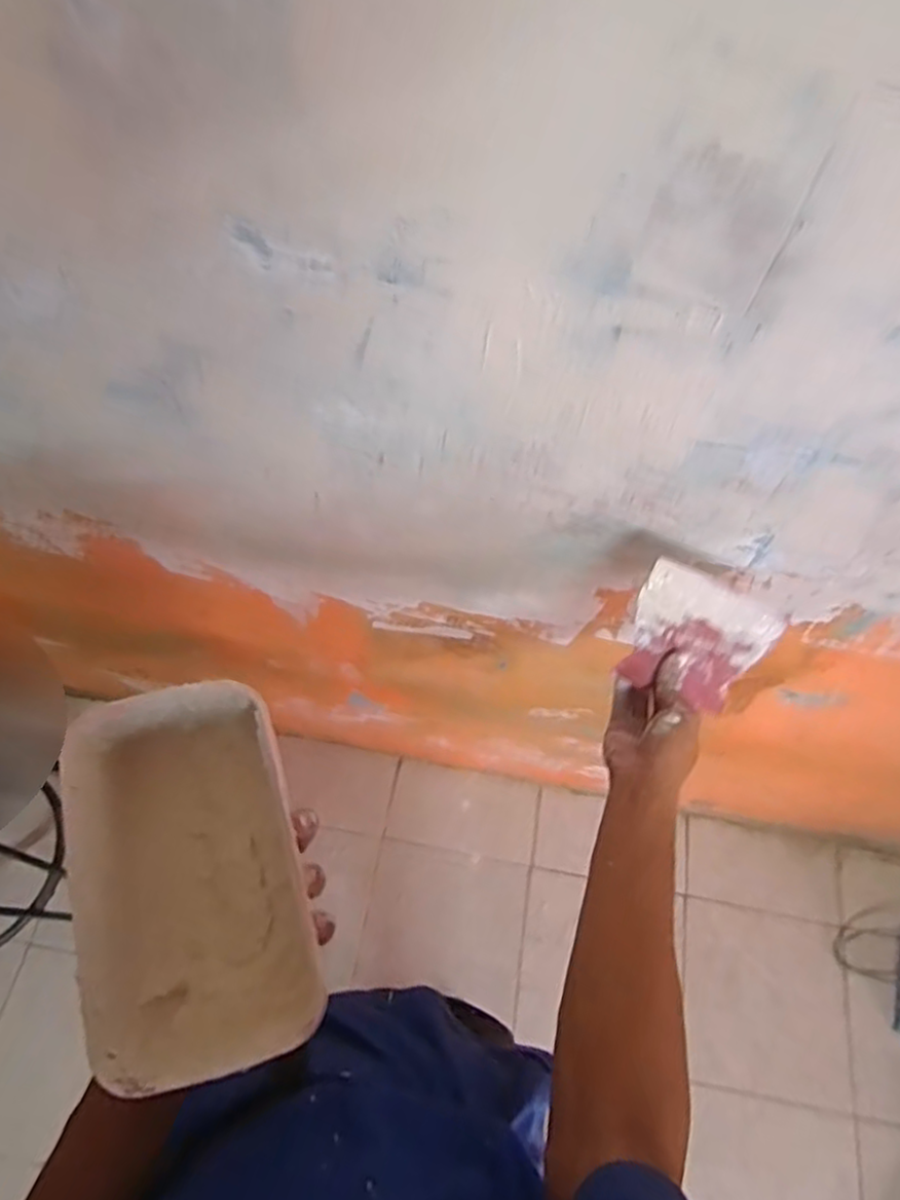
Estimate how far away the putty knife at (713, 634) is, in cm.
57.2
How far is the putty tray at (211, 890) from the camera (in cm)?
37.7
